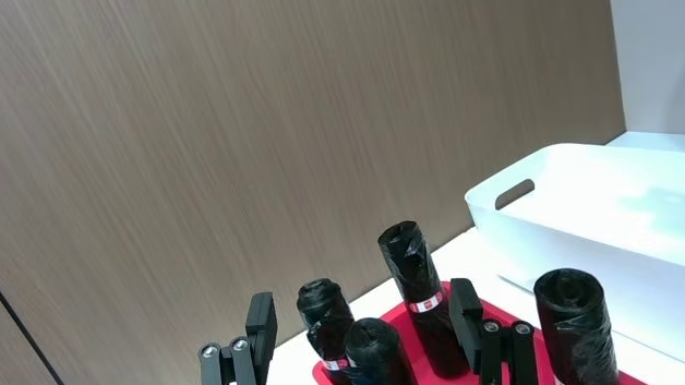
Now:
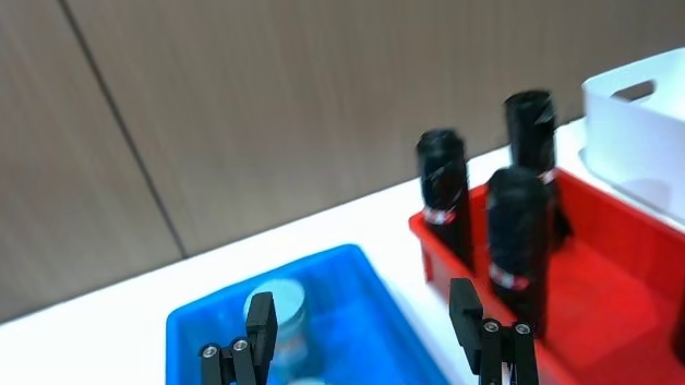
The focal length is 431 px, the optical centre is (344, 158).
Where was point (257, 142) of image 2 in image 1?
[168, 308]
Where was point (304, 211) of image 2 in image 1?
hidden
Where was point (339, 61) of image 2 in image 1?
[238, 215]
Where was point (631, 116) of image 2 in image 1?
[504, 222]
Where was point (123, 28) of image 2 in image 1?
[15, 229]
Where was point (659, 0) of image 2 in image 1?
[524, 104]
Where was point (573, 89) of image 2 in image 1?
hidden
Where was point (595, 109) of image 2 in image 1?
[479, 218]
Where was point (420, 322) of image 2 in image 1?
out of view
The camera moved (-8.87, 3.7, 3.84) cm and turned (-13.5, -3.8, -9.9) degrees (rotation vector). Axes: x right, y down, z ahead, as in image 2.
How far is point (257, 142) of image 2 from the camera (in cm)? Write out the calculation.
In image 1: (168, 308)
Lens distortion: small
Corrected for the turn = (168, 308) rotated by (13.5, 3.8, 9.9) degrees = (194, 172)
Parallax in x = 194 - 257 = -63 px
Pixels from centre = 194 - 344 = -150 px
Depth = (focal length · move right - pixels from centre · move ahead) / parallax = (431 · (-8.87) - (-150) · 3.84) / (-63) = (-3822.97 - (-576)) / (-63) = -3246.97 / (-63) = 51.5 cm
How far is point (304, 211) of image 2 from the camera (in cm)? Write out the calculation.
In image 1: hidden, so can't triangulate
Estimated depth ≈ 56.5 cm
